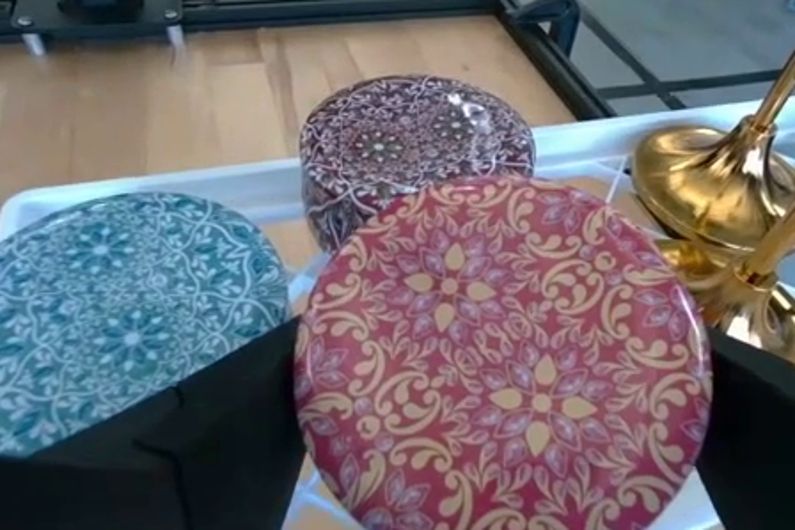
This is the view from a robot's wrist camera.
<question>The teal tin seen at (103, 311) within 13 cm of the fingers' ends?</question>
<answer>Yes.</answer>
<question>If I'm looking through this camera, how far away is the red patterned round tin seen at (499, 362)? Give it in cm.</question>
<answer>8.3 cm.</answer>
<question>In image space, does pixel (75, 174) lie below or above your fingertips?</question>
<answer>Above.</answer>
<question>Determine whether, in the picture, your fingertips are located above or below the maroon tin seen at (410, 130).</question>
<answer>Below.</answer>
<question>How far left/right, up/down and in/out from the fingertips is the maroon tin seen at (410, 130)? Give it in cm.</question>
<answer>Left 2.0 cm, up 3.1 cm, forward 5.3 cm.</answer>
